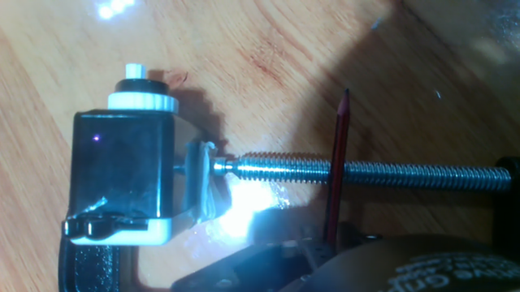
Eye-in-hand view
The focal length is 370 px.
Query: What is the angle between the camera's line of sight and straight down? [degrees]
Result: approximately 6 deg
